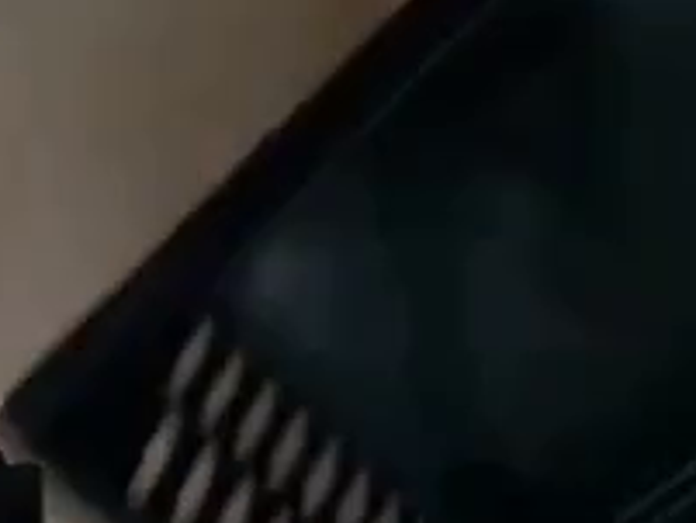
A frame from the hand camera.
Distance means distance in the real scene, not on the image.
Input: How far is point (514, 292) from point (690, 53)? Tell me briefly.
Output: The distance from point (514, 292) to point (690, 53) is 43 mm.
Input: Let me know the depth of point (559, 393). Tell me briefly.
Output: From the lens, point (559, 393) is about 191 mm away.
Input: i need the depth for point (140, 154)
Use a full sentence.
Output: From the viewpoint of this photo, point (140, 154) is 175 mm away.
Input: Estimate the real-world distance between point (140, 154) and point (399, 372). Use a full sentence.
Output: Measured in 3D, the distance from point (140, 154) to point (399, 372) is 55 mm.
